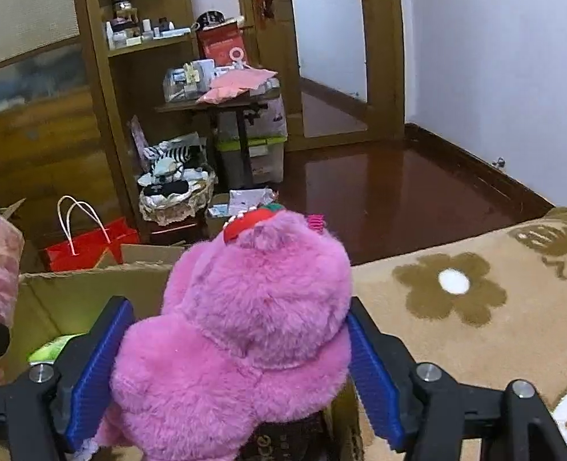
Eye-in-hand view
the spot at 451,33 range from camera (feet): 5
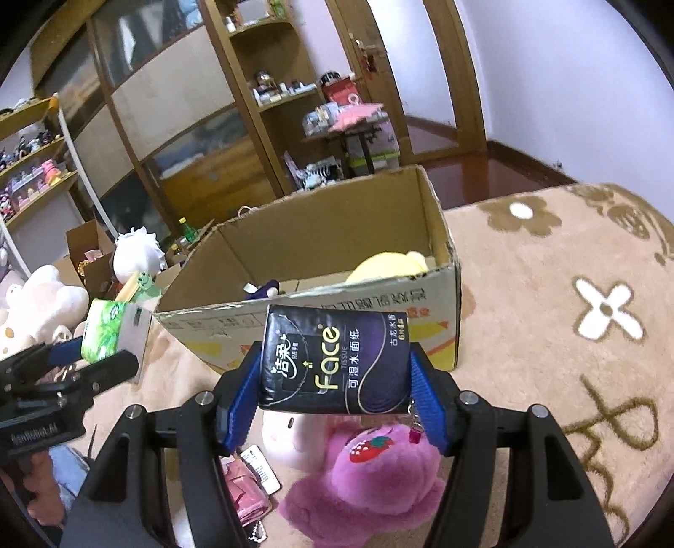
the spot at 320,269 range from camera (feet): 1
